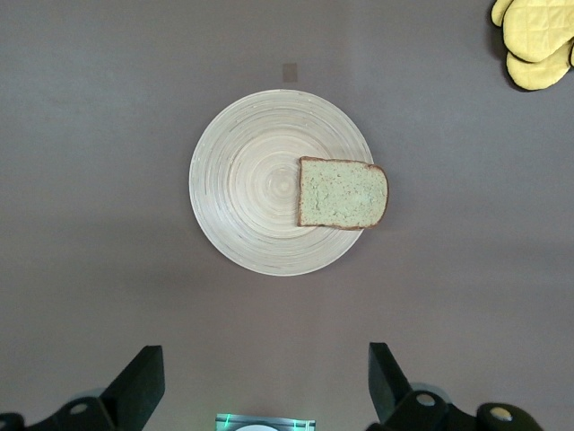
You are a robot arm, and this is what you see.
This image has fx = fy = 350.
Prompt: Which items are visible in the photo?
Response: A bread slice, a round plate, yellow quilted items, black gripper parts and a partly visible teal-edged object.

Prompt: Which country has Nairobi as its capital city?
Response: Nairobi is the capital city of Kenya.

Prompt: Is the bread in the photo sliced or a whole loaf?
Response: The bread is a single slice.

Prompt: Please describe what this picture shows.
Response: The picture shows an overhead view of a grey surface with a slice of bread resting on a round, pale plate, yellow quilted items in the upper right corner, and black gripper parts along the bottom edge.

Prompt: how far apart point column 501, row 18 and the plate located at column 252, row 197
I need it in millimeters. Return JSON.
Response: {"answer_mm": 488}

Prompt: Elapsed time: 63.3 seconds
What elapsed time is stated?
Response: The stated elapsed time is 63.3 seconds.

